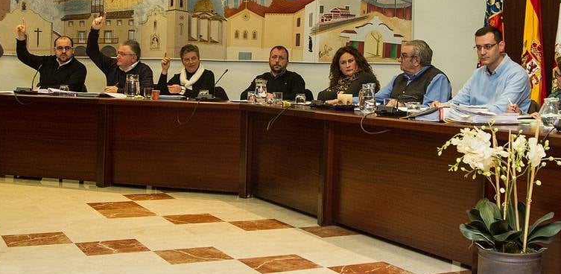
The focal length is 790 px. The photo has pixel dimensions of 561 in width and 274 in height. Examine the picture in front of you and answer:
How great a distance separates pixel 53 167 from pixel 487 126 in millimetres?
4339

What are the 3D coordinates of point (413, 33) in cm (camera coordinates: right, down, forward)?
(137, -107, 799)

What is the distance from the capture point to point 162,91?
7406 millimetres

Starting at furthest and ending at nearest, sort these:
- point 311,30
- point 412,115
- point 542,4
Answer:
1. point 311,30
2. point 542,4
3. point 412,115

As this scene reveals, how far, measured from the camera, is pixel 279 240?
174 inches

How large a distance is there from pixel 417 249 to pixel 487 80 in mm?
1412

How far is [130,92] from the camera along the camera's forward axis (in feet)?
22.0

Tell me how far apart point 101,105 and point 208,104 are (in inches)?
37.0

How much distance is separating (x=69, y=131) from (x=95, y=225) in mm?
2013

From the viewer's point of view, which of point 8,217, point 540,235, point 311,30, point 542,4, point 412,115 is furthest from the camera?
point 311,30

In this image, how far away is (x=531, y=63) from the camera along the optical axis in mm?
6061

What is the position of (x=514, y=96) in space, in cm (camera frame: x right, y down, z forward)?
(145, -25, 476)

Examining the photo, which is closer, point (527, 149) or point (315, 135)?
point (527, 149)

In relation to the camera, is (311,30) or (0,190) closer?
(0,190)

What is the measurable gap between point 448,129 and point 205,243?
4.93 feet

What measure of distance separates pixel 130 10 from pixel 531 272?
7.03 m

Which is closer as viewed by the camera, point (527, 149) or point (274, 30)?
point (527, 149)

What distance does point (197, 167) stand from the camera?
20.6 ft

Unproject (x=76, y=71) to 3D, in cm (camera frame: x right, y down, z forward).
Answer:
(-187, -60, 752)

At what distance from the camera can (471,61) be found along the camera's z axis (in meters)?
7.66

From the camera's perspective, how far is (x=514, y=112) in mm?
4343

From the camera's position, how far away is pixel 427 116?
4150mm

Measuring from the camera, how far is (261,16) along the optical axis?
8.60 meters
